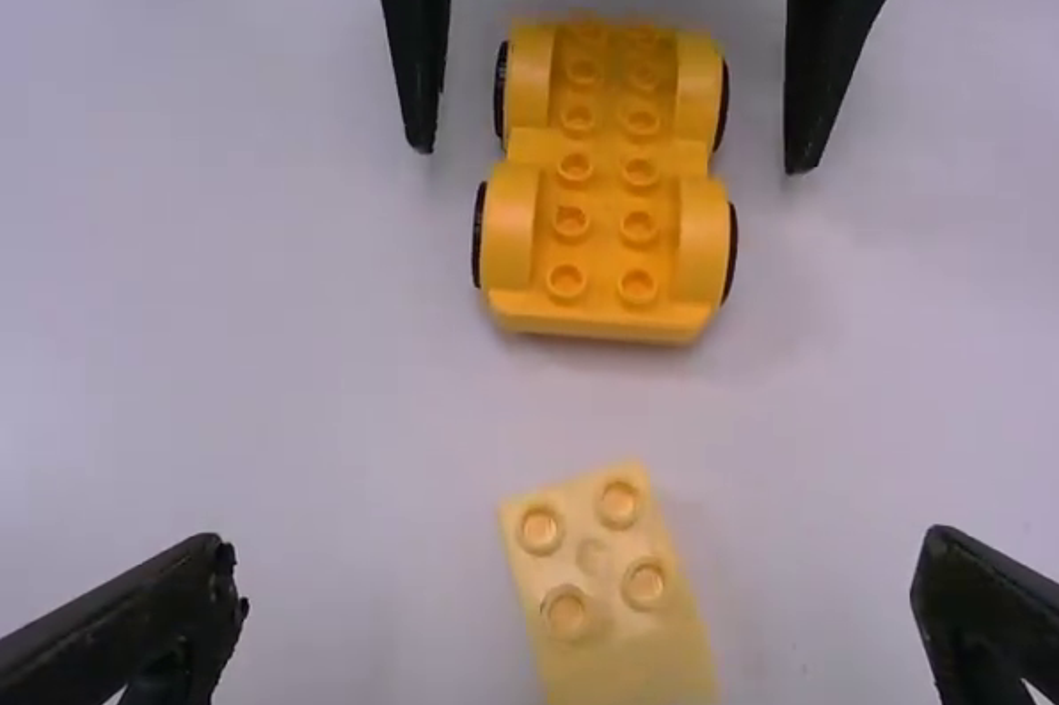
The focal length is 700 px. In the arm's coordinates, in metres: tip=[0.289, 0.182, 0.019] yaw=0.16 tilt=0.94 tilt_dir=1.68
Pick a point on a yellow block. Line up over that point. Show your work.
Yellow block: at (617, 636)
Spot straight below the gripper: (564, 600)
Error right in the image ≈ 0.010 m
Error up in the image ≈ -0.006 m
Image right, in the arm's axes = (cos(yaw), sin(yaw)) = (cos(0.16), sin(0.16)) = (0.987, 0.159)
Image up, in the arm's axes = (-sin(yaw), cos(yaw)) = (-0.159, 0.987)
Move = error right × image right + error up × image up = 0.010 × (0.987, 0.159) + (-0.006) × (-0.159, 0.987) = (0.011, -0.004) m
Target = tip + move = (0.289, 0.182) + (0.011, -0.004) = (0.300, 0.178) m
Distance to move = √(0.011² + (-0.004)²) = 0.012 m
Already lined up (within 0.02 m)? 0.012 < 0.02, so yes
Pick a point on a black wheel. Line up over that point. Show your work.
Black wheel: at (480, 201)
Spot straight below the gripper: (564, 600)
Error right in the image ≈ -0.019 m
Error up in the image ≈ 0.084 m
Image right, in the arm's axes = (cos(yaw), sin(yaw)) = (cos(0.16), sin(0.16)) = (0.987, 0.159)
Image up, in the arm's axes = (-sin(yaw), cos(yaw)) = (-0.159, 0.987)
Move = error right × image right + error up × image up = -0.019 × (0.987, 0.159) + 0.084 × (-0.159, 0.987) = (-0.032, 0.080) m
Target = tip + move = (0.289, 0.182) + (-0.032, 0.080) = (0.257, 0.262) m
Distance to move = √((-0.032)² + 0.080²) = 0.086 m
Already lined up (within 0.02 m)? 0.086 ≥ 0.02, so no
